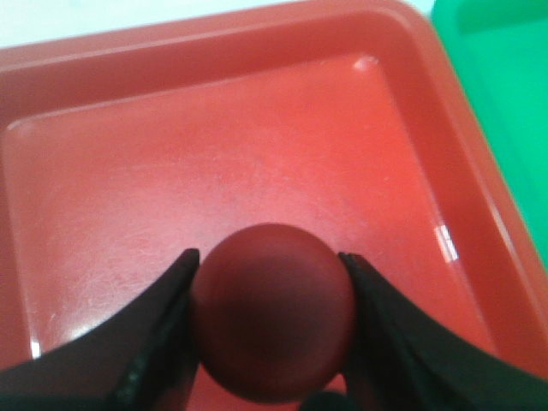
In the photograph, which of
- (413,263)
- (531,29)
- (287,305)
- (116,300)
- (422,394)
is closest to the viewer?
(422,394)

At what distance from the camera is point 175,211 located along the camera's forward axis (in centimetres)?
21.4

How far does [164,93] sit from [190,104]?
1.5cm

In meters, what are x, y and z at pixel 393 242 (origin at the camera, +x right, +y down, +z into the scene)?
(0.063, 0.030, 0.223)

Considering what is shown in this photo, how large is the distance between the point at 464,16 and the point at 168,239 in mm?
214

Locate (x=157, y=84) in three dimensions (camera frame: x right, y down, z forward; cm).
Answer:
(-6.4, -5.6, 23.0)

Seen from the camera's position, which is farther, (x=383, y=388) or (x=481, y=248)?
(x=481, y=248)

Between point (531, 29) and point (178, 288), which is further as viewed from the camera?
point (531, 29)

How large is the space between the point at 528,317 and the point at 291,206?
0.401 feet

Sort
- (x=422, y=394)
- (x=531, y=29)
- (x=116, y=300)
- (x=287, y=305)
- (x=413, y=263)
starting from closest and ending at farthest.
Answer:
(x=422, y=394)
(x=287, y=305)
(x=116, y=300)
(x=413, y=263)
(x=531, y=29)

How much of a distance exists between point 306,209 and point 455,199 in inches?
3.08

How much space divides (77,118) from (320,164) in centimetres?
13.2

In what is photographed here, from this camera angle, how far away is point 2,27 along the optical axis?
236mm

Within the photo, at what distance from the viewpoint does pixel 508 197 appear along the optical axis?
0.687 feet

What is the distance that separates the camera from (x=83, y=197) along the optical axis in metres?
0.211

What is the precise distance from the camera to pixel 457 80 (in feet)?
0.746

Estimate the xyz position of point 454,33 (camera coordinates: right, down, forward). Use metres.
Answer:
(0.101, -0.086, 0.239)

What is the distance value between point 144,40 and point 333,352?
0.587 feet

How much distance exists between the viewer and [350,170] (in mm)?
233

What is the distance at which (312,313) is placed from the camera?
0.093 m

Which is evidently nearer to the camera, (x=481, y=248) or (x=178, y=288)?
(x=178, y=288)

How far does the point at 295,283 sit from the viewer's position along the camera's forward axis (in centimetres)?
9.5

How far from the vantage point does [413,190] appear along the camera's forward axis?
234mm
